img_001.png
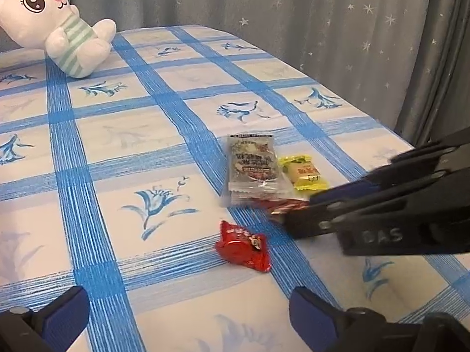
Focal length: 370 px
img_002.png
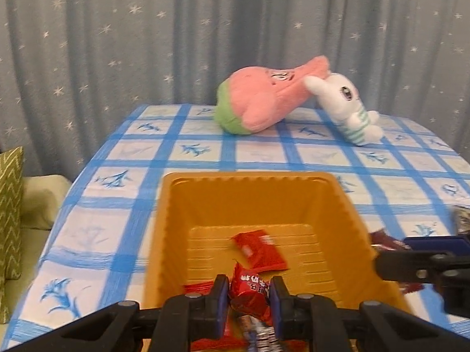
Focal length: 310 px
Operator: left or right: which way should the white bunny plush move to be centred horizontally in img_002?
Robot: left
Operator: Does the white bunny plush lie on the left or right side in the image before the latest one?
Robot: left
